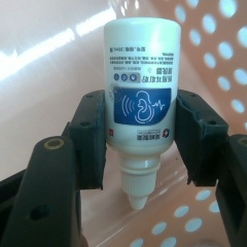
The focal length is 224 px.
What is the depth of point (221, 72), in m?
0.120
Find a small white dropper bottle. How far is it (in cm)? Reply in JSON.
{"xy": [142, 97], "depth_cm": 9.3}
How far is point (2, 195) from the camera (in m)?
0.069
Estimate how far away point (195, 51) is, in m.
0.128
